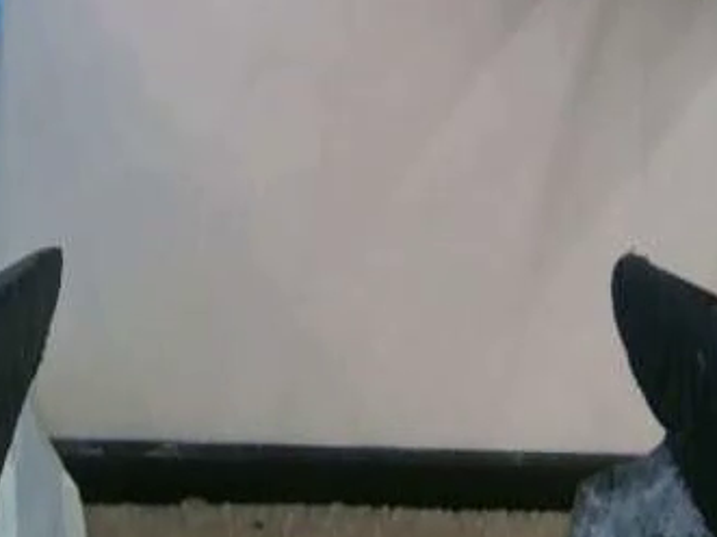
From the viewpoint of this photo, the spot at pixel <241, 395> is 549 mm away.
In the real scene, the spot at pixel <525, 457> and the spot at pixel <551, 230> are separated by 187 mm, point to point.
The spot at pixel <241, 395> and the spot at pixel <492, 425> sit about 217 mm from each other.
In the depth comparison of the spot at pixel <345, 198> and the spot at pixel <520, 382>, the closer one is the spot at pixel <345, 198>.
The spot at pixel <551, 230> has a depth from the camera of 523 mm.
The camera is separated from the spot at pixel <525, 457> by 640 mm.
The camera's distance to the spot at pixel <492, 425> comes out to 615 mm.
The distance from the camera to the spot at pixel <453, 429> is 609 mm.
